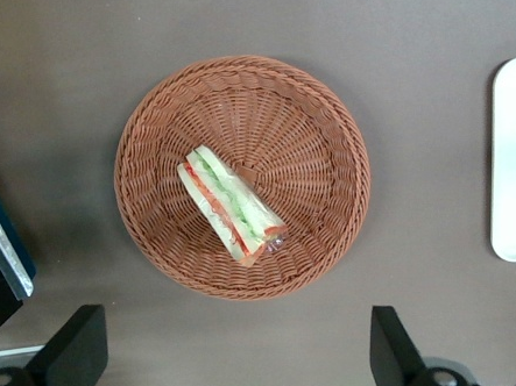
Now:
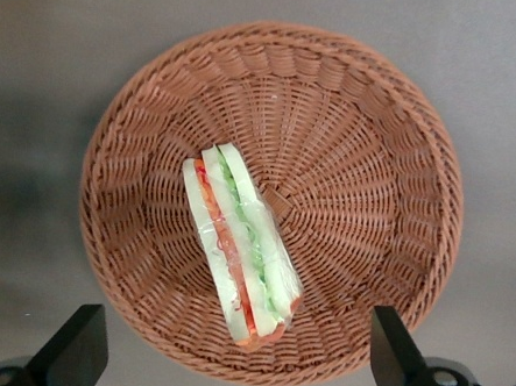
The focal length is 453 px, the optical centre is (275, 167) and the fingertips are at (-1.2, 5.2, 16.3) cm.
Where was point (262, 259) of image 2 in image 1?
[240, 209]
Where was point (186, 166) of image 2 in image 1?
[179, 169]
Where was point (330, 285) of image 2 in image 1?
[303, 216]
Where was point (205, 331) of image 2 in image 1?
[231, 273]
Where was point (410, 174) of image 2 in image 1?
[326, 126]
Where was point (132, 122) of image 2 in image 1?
[135, 153]
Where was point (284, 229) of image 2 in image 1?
[258, 189]
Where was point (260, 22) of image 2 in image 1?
[191, 64]
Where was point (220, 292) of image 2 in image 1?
[222, 237]
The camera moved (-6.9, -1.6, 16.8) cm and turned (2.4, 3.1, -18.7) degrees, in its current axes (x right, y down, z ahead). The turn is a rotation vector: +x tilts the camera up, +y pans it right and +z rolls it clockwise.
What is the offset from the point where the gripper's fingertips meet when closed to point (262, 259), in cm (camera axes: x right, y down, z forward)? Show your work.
In image 1: (240, 209)
Lens distortion: small
Without the rotation = (240, 209) rotated by (-2.4, -3.1, 18.7) degrees = (201, 211)
Disparity in x = 201 − 262 = -61 px
Pixels from centre = 201 − 275 = -74 px
Depth = (focal length × move right − pixels from centre × move ahead) ÷ disparity = (453 × (-6.9) − (-74) × 16.8) ÷ (-61) = (-3125.7 − (-1243.2)) ÷ (-61) = -1882.5 ÷ (-61) = 30.9 cm
Right of the camera = (x − centre x) × depth ÷ focal length = (262 − 275) × 30.9 ÷ 453 = -0.9 cm
Down from the camera = (y − centre y) × depth ÷ focal length = (259 − 167) × 30.9 ÷ 453 = 6.3 cm
Offset = (right, down, depth) − fingertips = (-0.9, 6.3, 30.9) − (-1.2, 5.2, 16.3) = (0.3, 1.1, 14.6) cm
Between the fingers? no
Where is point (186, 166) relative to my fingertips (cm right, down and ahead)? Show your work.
In image 1: (179, 169)
Lens distortion: small
Without the rotation = (179, 169) rotated by (-2.4, -3.1, 18.7) degrees = (155, 153)
Disparity in x = 155 − 186 = -31 px
Pixels from centre = 155 − 275 = -120 px
Depth = (focal length × move right − pixels from centre × move ahead) ÷ disparity = (453 × (-6.9) − (-120) × 16.8) ÷ (-31) = (-3125.7 − (-2016)) ÷ (-31) = -1109.7 ÷ (-31) = 35.8 cm
Right of the camera = (x − centre x) × depth ÷ focal length = (186 − 275) × 35.8 ÷ 453 = -7.0 cm
Down from the camera = (y − centre y) × depth ÷ focal length = (166 − 167) × 35.8 ÷ 453 = -0.1 cm
Offset = (right, down, depth) − fingertips = (-7.0, -0.1, 35.8) − (-1.2, 5.2, 16.3) = (-5.8, -5.3, 19.5) cm
Between the fingers? no
